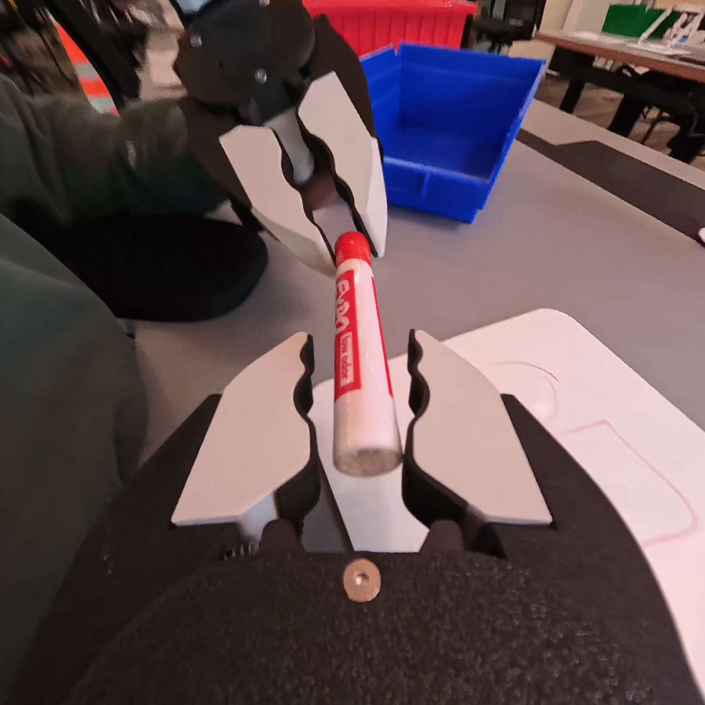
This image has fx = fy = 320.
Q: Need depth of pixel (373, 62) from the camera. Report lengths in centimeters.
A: The camera is separated from pixel (373, 62) by 42.4 centimetres.
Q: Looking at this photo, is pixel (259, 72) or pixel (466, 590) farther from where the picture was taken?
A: Between pixel (466, 590) and pixel (259, 72), the one that lies farther from the camera is pixel (259, 72).
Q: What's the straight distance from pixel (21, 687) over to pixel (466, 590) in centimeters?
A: Measured in 3D, the distance from pixel (21, 687) to pixel (466, 590) is 15.6 centimetres.
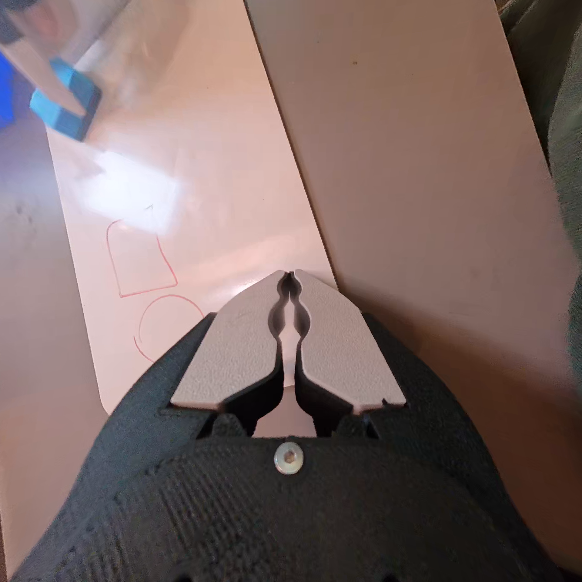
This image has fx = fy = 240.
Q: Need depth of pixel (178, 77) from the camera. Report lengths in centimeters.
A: The camera is separated from pixel (178, 77) by 18.2 centimetres.
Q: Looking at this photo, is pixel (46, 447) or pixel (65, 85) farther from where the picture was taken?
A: Between pixel (65, 85) and pixel (46, 447), the one that lies farther from the camera is pixel (46, 447).
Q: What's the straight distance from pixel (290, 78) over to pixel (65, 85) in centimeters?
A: Measured in 3D, the distance from pixel (290, 78) to pixel (65, 85) is 17.5 centimetres.
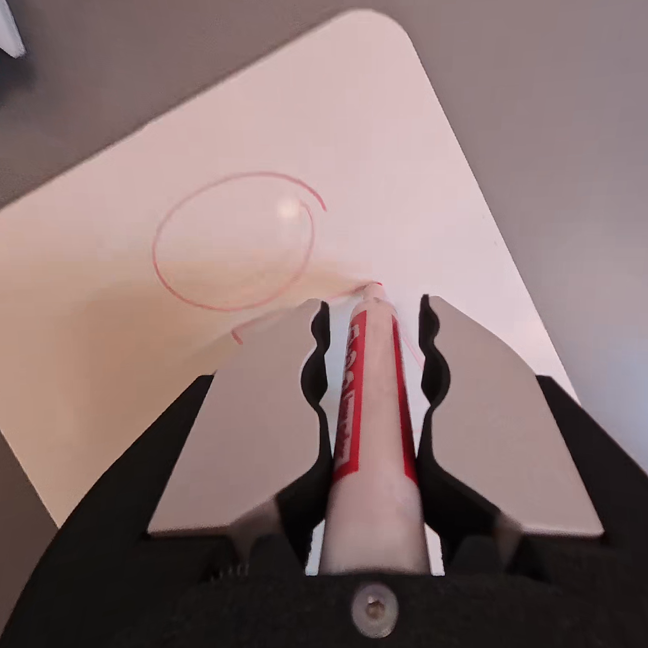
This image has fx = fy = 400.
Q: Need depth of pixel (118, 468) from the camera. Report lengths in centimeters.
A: The camera is separated from pixel (118, 468) by 7.7 centimetres.
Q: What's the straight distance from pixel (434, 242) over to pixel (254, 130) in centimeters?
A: Measured in 3D, the distance from pixel (434, 242) to pixel (254, 130) is 8.6 centimetres.
